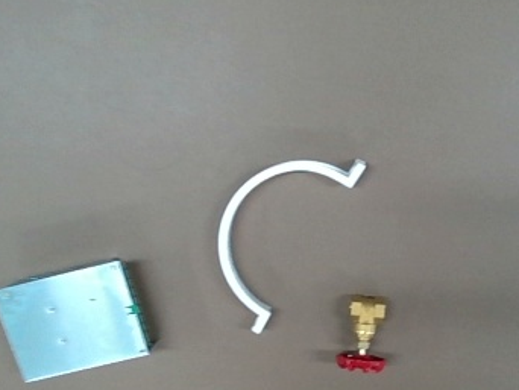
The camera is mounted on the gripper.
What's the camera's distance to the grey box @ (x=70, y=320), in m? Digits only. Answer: 0.577
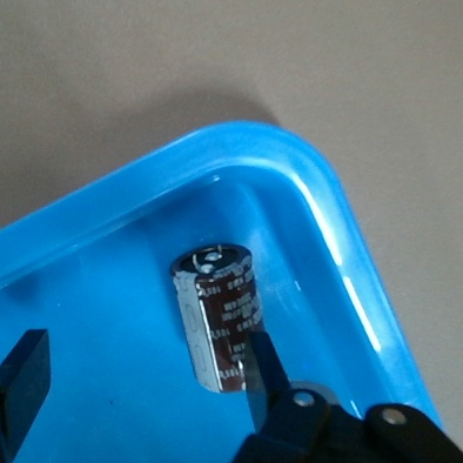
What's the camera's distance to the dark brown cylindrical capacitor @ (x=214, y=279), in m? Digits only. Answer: 0.151
